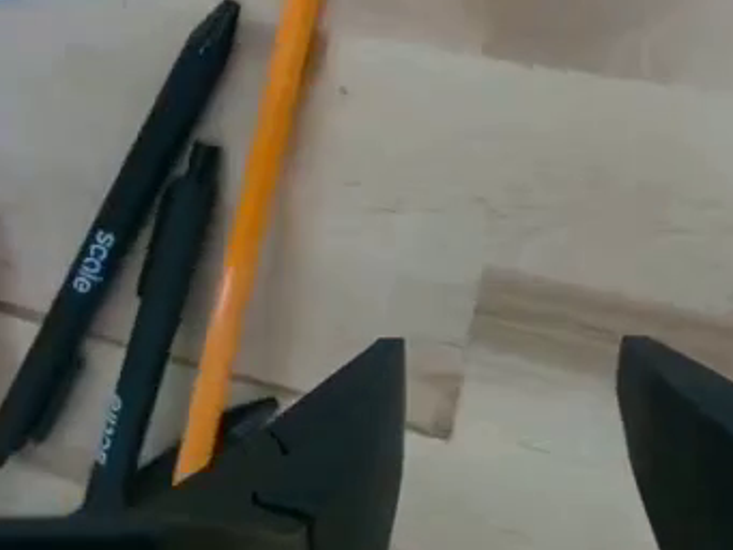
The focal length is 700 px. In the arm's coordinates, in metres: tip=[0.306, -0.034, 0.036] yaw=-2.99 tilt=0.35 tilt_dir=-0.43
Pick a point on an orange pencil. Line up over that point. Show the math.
Orange pencil: at (261, 175)
Spot straight below the gripper: (573, 306)
Gap right in the picture ~ -0.070 m
Gap up in the picture ~ 0.028 m
Picture right, in the arm's axes = (cos(yaw), sin(yaw)) = (cos(-2.99), sin(-2.99)) = (-0.989, -0.151)
Picture up, in the arm's axes = (-sin(yaw), cos(yaw)) = (0.151, -0.989)
Move = gap right * picture right + gap up * picture up = -0.070 * (-0.989, -0.151) + 0.028 * (0.151, -0.989) = (0.073, -0.017) m
Goal = tip + move = (0.306, -0.034) + (0.073, -0.017) = (0.379, -0.051) m
Length of the move = sqrt(0.073**2 + (-0.017)**2) = 0.075 m
Lined up before the move (within 0.02 m)? 0.075 >= 0.02, so no
